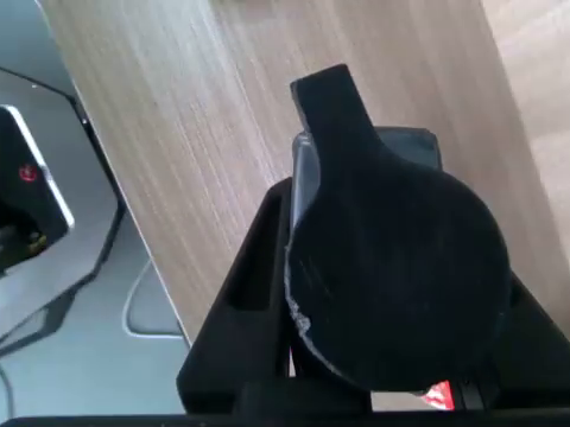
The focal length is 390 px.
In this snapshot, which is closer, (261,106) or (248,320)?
(248,320)

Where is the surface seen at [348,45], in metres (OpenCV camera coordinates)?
(0.068, -0.177, 0.401)

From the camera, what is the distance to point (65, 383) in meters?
0.984

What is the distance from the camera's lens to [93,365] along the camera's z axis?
39.34 inches

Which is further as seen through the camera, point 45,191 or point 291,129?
point 45,191

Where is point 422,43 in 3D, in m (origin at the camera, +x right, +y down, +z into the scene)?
(0.158, -0.196, 0.427)

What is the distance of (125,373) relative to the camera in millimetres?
1018

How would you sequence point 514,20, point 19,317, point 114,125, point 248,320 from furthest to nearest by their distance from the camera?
point 19,317, point 514,20, point 114,125, point 248,320

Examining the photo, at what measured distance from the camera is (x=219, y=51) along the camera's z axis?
1.194ft

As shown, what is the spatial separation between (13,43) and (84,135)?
0.253m

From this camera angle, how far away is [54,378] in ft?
3.208

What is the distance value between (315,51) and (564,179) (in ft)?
1.123

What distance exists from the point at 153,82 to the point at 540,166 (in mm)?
464

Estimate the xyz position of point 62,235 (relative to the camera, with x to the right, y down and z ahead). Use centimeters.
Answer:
(-50.8, 5.0, 93.6)

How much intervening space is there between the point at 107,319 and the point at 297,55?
34.80 inches

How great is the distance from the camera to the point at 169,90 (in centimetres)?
35.1

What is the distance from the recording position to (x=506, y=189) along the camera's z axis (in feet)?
1.493

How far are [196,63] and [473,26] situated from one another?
33.6cm

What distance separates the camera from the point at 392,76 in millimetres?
415

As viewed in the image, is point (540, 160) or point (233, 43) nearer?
point (233, 43)

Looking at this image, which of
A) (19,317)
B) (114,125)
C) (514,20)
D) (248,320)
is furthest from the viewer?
(19,317)

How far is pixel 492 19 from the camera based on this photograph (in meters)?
0.451

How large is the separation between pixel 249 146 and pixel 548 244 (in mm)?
403
